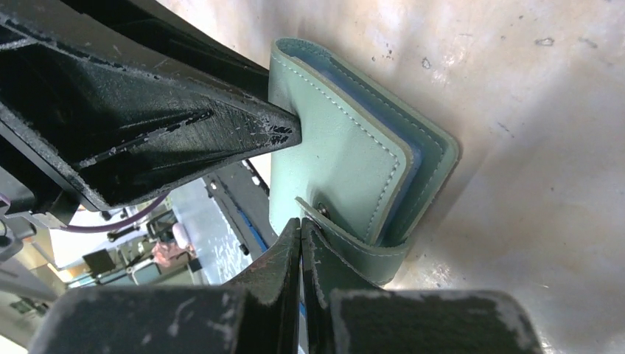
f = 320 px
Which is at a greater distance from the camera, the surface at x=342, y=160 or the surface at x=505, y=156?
surface at x=342, y=160
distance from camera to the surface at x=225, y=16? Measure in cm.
18.2
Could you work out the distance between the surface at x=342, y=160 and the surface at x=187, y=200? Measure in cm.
48.9
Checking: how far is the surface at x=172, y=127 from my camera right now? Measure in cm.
11.1
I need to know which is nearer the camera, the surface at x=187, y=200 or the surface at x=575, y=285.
surface at x=575, y=285
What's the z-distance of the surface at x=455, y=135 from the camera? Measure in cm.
8.7
